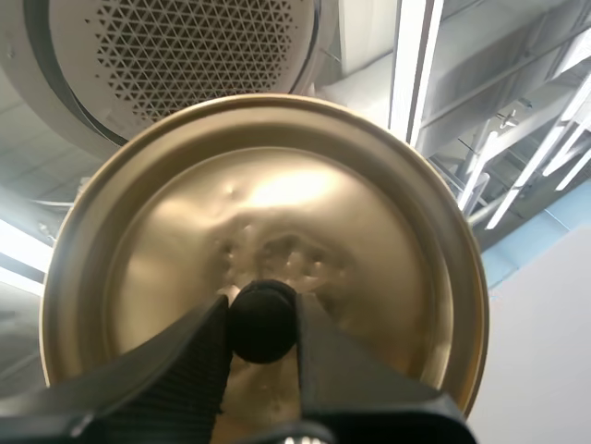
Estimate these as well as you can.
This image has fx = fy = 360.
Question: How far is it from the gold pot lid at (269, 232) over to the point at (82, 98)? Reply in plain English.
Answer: Looks like 1.26 m.

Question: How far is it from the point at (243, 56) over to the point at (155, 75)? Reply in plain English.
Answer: Looks like 0.32 m.

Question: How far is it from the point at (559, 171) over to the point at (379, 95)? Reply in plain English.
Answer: Looks like 4.25 m.

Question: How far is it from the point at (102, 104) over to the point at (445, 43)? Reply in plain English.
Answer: Looks like 2.74 m.

